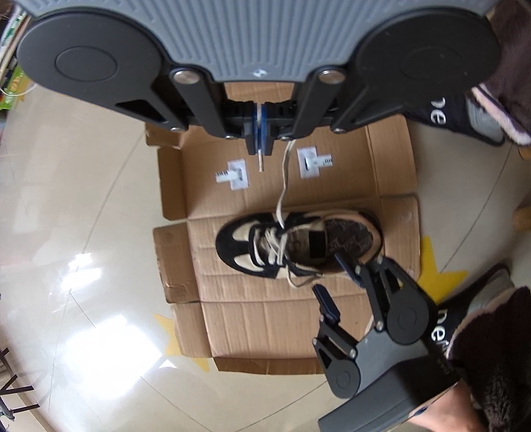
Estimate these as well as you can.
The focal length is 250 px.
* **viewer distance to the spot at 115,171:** 0.466 metres
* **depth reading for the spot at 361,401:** 0.106 metres
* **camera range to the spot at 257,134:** 0.110 metres
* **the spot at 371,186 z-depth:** 0.353 metres
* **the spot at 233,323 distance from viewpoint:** 0.416 metres
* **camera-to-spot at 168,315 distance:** 0.455 metres
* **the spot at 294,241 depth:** 0.334 metres
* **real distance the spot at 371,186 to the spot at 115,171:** 0.496 metres
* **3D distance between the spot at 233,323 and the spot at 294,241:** 0.205 metres
